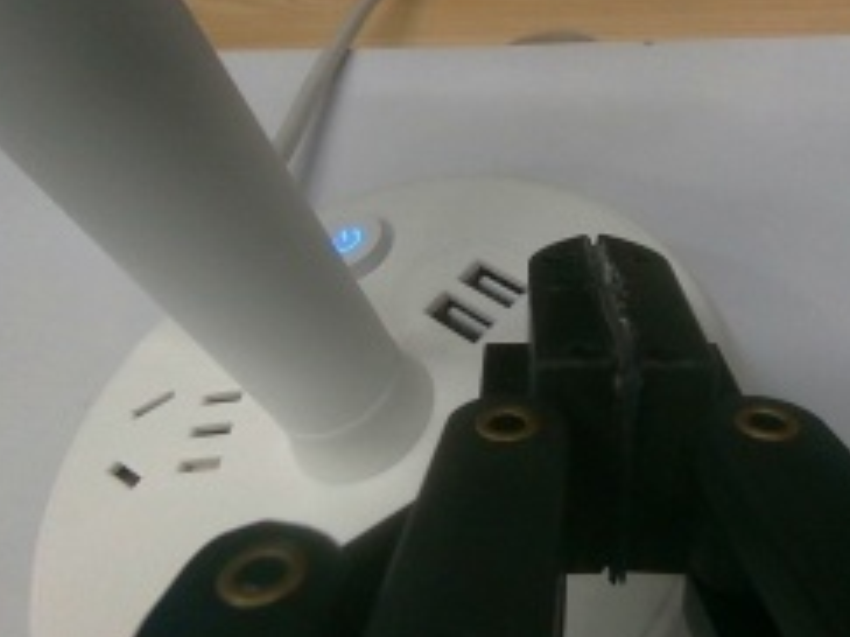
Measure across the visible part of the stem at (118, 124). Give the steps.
True span ≈ 2.2 cm
Opposite edges: (48, 193), (206, 39)
Span in the image = √((206 - 48)² + (193 - 39)²) = 221 px
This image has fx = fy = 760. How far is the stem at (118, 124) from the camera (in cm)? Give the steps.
Depth = focal length × true span / span in the image = 760 × 2.2 / 221 = 7.6 cm
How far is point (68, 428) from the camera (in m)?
0.183
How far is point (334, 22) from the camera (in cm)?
34.7
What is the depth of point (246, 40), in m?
0.356
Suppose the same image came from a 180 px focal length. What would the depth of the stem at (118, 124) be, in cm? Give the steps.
Depth = focal length × true span / span in the image = 180 × 2.2 / 221 = 1.8 cm
